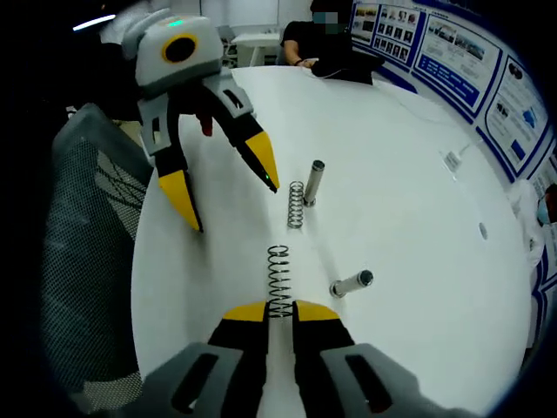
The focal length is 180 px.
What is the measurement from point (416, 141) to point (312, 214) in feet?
1.10

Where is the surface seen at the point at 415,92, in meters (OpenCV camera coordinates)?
(1.815, -1.659, 1.562)

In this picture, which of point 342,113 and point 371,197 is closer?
point 371,197

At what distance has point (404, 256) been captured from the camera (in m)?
0.18

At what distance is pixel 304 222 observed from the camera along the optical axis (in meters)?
0.19

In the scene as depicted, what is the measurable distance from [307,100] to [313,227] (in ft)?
0.99

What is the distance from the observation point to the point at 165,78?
9.5 cm

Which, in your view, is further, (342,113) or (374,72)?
(374,72)

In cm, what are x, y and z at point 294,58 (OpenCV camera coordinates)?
(5.4, -64.8, 55.6)

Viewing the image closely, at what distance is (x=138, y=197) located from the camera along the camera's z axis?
0.700 feet

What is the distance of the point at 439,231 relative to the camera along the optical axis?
19.7 cm

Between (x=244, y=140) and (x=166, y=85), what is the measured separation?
9.1cm

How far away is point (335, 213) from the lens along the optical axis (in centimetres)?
20.0

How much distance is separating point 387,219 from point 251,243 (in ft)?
0.54

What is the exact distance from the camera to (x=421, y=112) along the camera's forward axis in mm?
429

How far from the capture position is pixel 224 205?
0.20 m

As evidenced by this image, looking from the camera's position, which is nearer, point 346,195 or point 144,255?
point 144,255

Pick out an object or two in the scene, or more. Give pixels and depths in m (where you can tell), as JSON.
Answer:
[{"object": "spring", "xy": [278, 275], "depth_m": 0.164}, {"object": "mesh chair", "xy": [82, 260]}, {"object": "pin", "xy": [352, 282], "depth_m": 0.117}]
